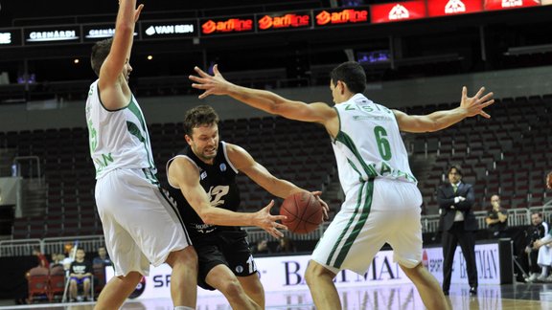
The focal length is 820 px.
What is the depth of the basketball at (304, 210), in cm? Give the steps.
Edges: (279, 212), (323, 212)
Actual size ~ 28.6 cm
Size in the image = 323 - 279 = 44 px
Depth = focal length * actual size / size in the image = 820 * 28.6 / 44 = 533.0 cm
